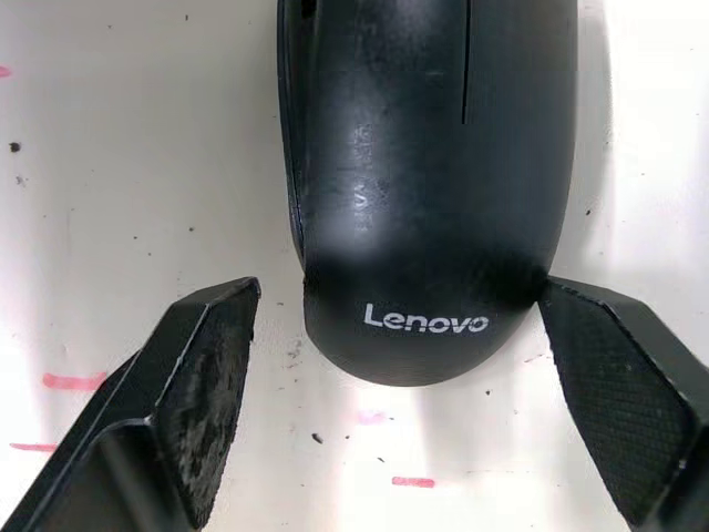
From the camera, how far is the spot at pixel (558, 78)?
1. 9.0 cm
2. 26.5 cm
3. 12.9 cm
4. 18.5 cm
1.
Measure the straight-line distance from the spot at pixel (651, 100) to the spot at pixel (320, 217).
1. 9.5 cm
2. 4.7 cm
1.
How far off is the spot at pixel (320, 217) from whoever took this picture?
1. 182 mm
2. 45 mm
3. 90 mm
3.
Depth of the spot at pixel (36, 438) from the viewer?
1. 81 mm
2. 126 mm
2.
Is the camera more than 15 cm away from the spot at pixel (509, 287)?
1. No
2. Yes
1.
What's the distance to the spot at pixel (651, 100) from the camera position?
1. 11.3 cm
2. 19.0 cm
1.
